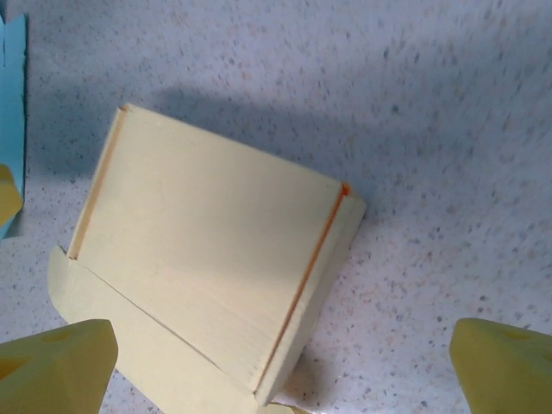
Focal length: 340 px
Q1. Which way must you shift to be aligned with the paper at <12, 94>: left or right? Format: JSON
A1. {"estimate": "left"}

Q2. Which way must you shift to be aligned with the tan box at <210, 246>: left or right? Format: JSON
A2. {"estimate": "left"}

